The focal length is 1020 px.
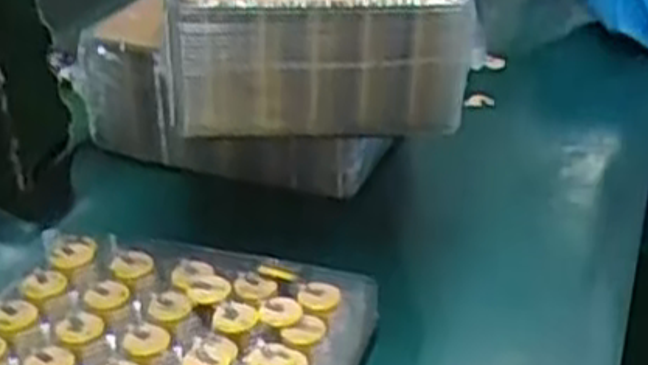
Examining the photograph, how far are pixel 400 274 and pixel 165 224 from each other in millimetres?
140

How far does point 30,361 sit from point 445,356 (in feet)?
0.603

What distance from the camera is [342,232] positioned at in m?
0.576

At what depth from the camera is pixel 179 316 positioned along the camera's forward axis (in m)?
0.459

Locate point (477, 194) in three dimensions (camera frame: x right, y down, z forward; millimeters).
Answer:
(90, 7, 589)

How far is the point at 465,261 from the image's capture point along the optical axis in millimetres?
550

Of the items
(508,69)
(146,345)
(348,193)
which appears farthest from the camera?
(508,69)

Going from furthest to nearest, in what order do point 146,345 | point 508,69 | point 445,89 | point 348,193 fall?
1. point 508,69
2. point 348,193
3. point 445,89
4. point 146,345

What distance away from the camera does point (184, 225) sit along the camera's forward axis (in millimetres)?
586

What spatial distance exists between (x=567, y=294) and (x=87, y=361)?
0.249 metres

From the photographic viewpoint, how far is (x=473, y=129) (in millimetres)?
667

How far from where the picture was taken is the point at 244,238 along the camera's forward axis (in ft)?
1.914

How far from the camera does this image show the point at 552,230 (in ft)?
1.874

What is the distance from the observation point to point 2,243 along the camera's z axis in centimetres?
54.1

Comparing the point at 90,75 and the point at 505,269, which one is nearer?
the point at 505,269

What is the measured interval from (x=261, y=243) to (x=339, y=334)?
140mm

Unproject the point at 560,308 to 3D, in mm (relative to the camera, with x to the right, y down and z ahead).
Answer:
(123, 65, 520)

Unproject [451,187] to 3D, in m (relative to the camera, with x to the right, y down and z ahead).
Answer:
(0.075, 0.003, 0.592)

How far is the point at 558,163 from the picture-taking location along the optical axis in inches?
25.20

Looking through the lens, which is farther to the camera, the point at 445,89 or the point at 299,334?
the point at 445,89

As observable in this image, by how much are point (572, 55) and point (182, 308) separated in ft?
1.445

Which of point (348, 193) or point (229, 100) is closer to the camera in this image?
point (229, 100)

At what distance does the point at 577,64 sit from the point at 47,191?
41.0 cm
